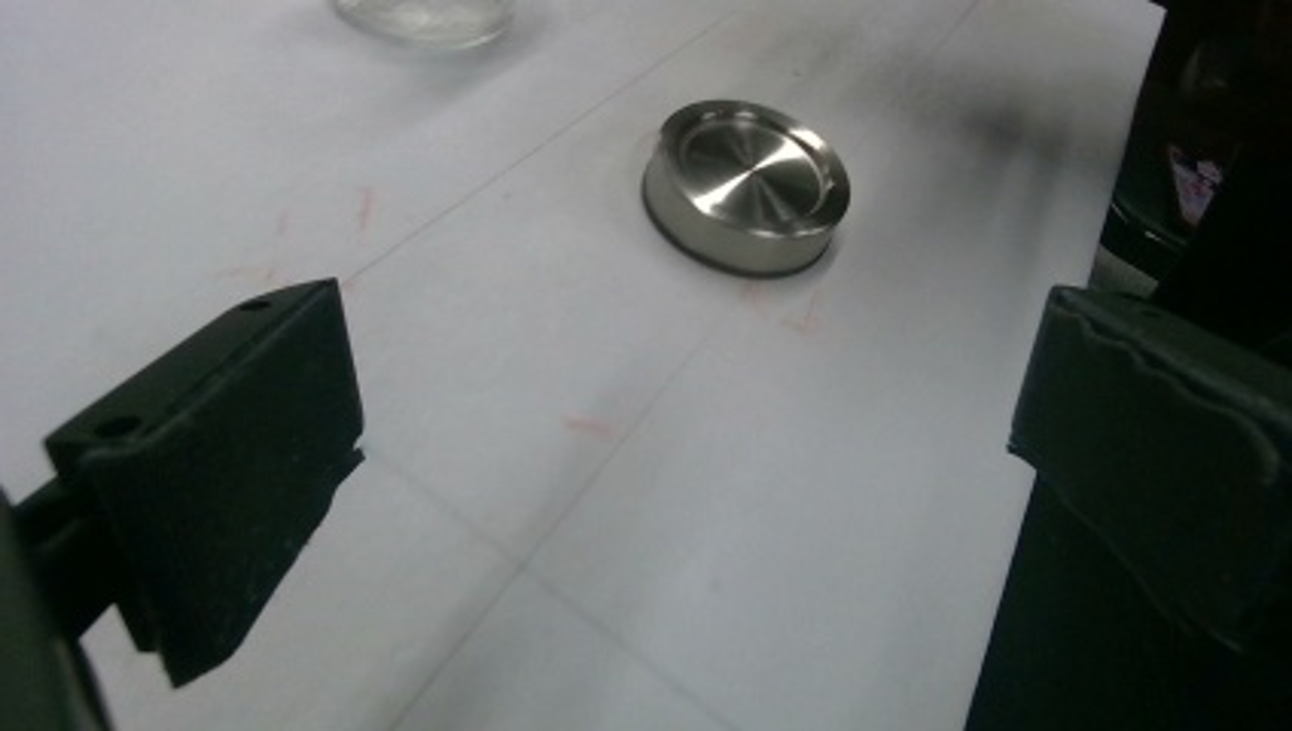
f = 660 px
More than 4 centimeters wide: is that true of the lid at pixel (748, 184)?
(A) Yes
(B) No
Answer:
A
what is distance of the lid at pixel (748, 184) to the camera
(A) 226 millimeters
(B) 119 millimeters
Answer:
A
